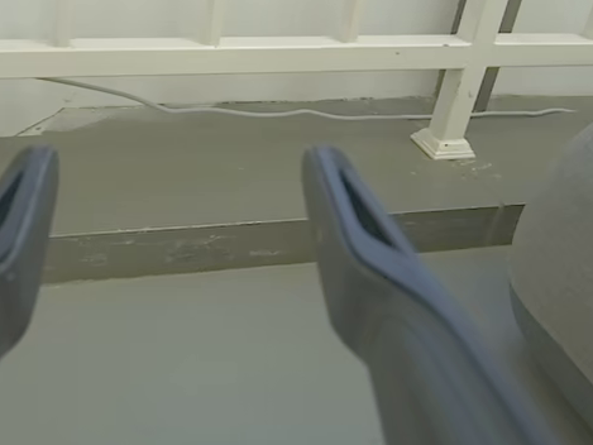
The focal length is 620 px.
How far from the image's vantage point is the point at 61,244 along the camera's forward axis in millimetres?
682

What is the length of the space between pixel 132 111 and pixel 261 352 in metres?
0.450

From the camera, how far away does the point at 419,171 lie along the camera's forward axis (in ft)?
3.057

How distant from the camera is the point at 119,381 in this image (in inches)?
24.94

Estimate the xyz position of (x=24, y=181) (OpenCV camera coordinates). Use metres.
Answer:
(-0.042, -0.006, 0.090)

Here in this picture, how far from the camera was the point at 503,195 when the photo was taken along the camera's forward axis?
36.20 inches

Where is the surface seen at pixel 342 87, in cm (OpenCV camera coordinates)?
(7.6, -22.8, 106.5)

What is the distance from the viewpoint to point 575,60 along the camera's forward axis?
3.139 feet

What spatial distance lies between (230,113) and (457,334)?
3.059 ft

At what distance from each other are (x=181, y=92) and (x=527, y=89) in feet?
2.099

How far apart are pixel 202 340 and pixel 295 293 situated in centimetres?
14.0

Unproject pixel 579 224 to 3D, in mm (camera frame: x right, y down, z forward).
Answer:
(247, -2, 619)

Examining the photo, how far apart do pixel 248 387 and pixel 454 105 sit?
51.4 cm

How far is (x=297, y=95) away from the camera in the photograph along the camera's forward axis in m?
1.049

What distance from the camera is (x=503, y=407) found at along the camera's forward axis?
70 mm

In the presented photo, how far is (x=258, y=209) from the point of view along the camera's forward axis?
792mm

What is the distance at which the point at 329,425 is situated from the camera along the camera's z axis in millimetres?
651

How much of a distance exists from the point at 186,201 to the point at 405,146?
37.7 centimetres
